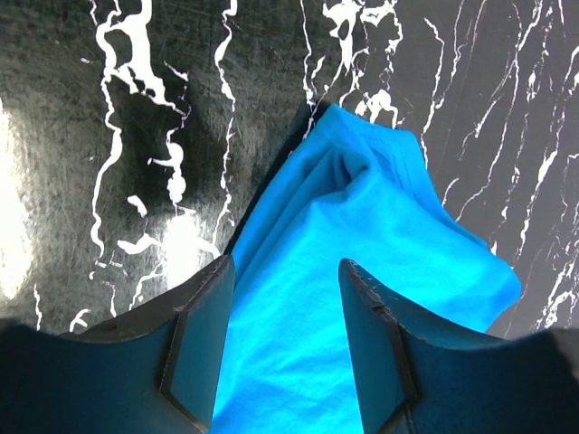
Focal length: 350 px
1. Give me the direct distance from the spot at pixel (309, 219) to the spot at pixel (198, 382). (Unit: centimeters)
The vector from the spot at pixel (309, 219) to the spot at pixel (198, 382) has a length of 10.1cm.
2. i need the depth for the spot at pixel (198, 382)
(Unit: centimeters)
The spot at pixel (198, 382) appears at a camera distance of 9.5cm.
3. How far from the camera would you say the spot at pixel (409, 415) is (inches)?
From where the picture was taken, the spot at pixel (409, 415) is about 2.7in away.
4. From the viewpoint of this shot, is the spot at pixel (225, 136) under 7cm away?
No.
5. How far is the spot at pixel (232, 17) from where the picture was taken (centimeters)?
In camera coordinates, the spot at pixel (232, 17) has a depth of 15.4cm.
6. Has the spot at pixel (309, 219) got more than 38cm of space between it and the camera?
No.
